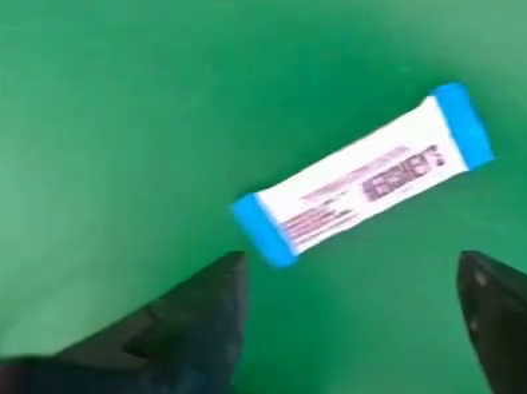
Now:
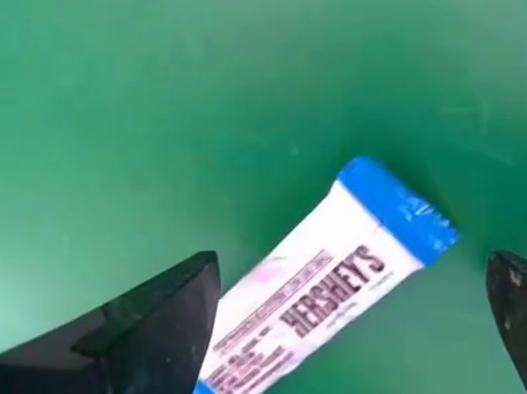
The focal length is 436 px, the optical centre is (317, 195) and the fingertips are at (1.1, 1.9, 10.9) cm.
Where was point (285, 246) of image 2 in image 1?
[377, 135]
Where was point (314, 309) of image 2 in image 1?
[385, 183]
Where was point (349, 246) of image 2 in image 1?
[425, 144]
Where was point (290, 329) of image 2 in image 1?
[363, 194]
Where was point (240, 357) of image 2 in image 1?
[317, 209]
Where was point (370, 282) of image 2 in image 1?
[431, 173]
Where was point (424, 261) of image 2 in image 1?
[469, 167]
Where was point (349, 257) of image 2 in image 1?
[423, 151]
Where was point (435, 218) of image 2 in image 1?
[483, 140]
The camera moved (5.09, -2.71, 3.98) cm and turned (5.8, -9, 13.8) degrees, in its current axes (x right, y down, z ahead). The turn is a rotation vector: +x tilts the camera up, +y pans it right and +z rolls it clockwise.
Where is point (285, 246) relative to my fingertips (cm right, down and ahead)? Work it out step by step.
Same point in image 1: (377, 135)
Lens distortion: small
Corrected for the turn = (377, 135) rotated by (-5.8, 9, -13.8) degrees = (436, 157)
Parallax in x = 436 - 285 = 151 px
Pixels from centre = 436 - 317 = 119 px
Depth = (focal length * move right - pixels from centre * move ahead) / parallax = (436 * 5.09 - 119 * 3.98) / 151 = (2219.24 - 473.62) / 151 = 1745.62 / 151 = 11.6 cm
Right of the camera = (x - centre x) * depth / focal length = (285 - 317) * 11.6 / 436 = -0.9 cm
Down from the camera = (y - centre y) * depth / focal length = (246 - 195) * 11.6 / 436 = 1.4 cm
From the fingertips = (right, down, depth) - fingertips = (-0.9, 1.4, 11.6) - (1.1, 1.9, 10.9) = (-2.0, -0.5, 0.7) cm
Between the fingers? maybe
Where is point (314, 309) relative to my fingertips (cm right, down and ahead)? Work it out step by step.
Same point in image 1: (385, 183)
Lens distortion: small
Corrected for the turn = (385, 183) rotated by (-5.8, 9, -13.8) degrees = (457, 202)
Parallax in x = 457 - 314 = 143 px
Pixels from centre = 457 - 317 = 140 px
Depth = (focal length * move right - pixels from centre * move ahead) / parallax = (436 * 5.09 - 140 * 3.98) / 143 = (2219.24 - 557.2) / 143 = 1662.04 / 143 = 11.6 cm
Right of the camera = (x - centre x) * depth / focal length = (314 - 317) * 11.6 / 436 = -0.1 cm
Down from the camera = (y - centre y) * depth / focal length = (309 - 195) * 11.6 / 436 = 3.0 cm
From the fingertips = (right, down, depth) - fingertips = (-0.1, 3.0, 11.6) - (1.1, 1.9, 10.9) = (-1.2, 1.1, 0.7) cm
Between the fingers? maybe
